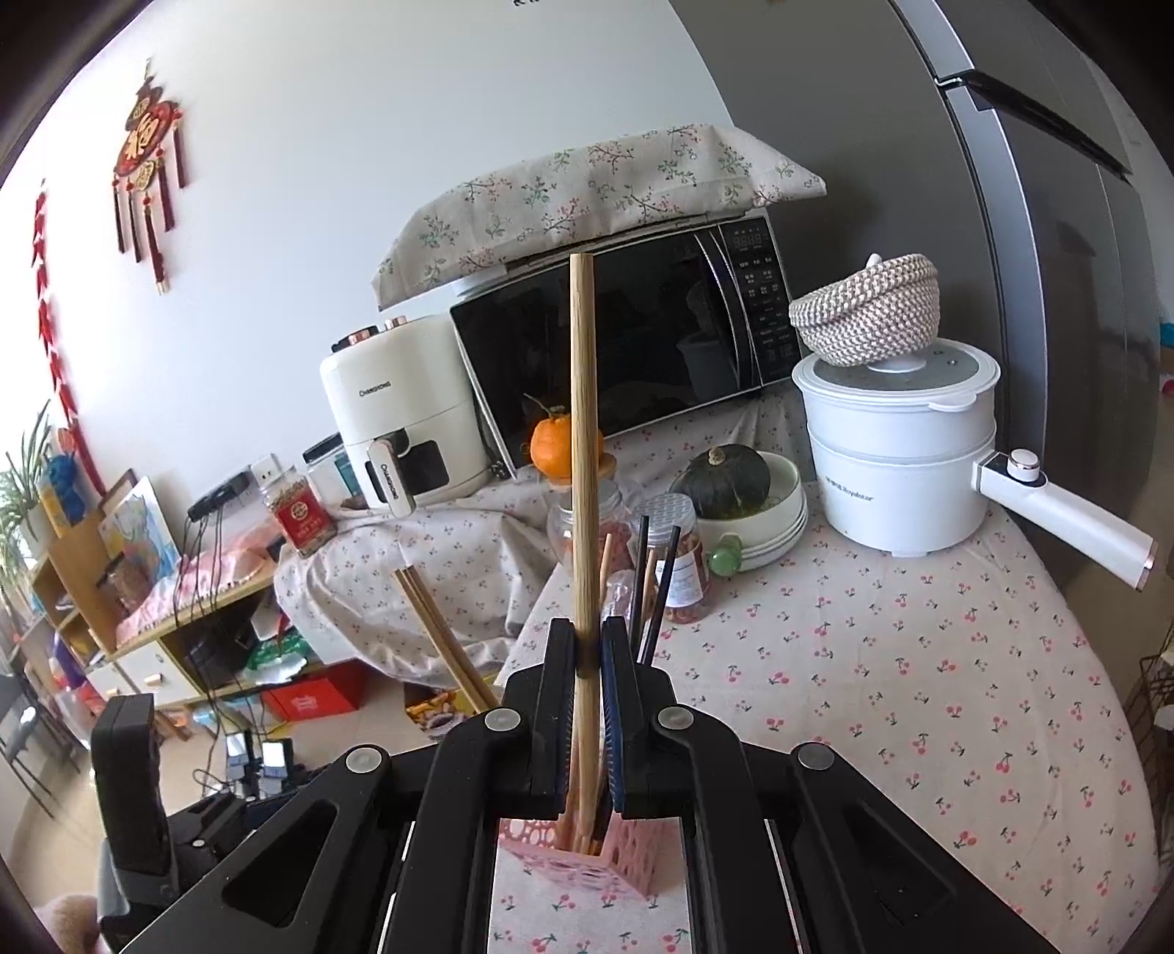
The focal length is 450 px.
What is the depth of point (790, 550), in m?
0.470
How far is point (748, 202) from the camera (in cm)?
45.4
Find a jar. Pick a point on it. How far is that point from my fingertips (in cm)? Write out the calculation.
Where the fingertips would meet: at (594, 640), depth ≈ 12.9 cm
Jar: at (670, 508), depth ≈ 40.3 cm
Forward = object depth - fingertip depth = 40.3 - 12.9 = 27.4 cm
Right of the fingertips ≈ 7.1 cm
Down from the fingertips ≈ -4.4 cm
Straight-line distance = √(forward² + right² + down²) = √(27.4² + 7.1² + (-4.4)²) = 28.6 cm
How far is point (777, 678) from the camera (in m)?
0.339
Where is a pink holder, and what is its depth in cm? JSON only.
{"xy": [625, 862], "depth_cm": 19.5}
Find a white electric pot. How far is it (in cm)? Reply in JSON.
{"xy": [902, 432], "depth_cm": 31.6}
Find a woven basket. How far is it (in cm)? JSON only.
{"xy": [882, 312], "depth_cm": 31.1}
